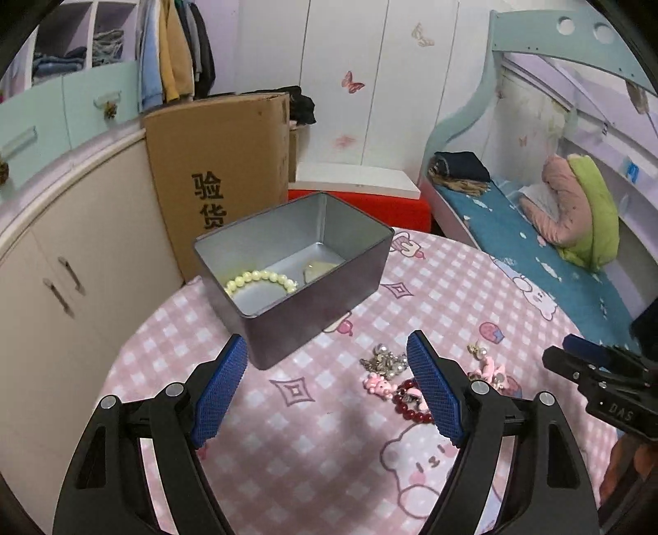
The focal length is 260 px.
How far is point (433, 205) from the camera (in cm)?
127.7
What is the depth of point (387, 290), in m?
0.251
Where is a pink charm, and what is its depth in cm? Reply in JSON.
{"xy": [376, 385], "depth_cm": 17.3}
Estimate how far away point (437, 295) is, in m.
0.250
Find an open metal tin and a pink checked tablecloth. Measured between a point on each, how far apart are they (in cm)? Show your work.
Open metal tin: pixel (329, 288), depth ~ 17.7 cm
Pink checked tablecloth: pixel (329, 453), depth ~ 13.8 cm
Difference across the image ~ 10.9 cm
Depth difference = 17.7 - 13.8 = 3.9 cm
Total distance = sqrt(difference across the image**2 + depth difference**2) = sqrt(10.9**2 + 3.9**2) = 11.6 cm
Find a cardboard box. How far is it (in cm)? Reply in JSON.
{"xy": [222, 173], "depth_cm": 70.1}
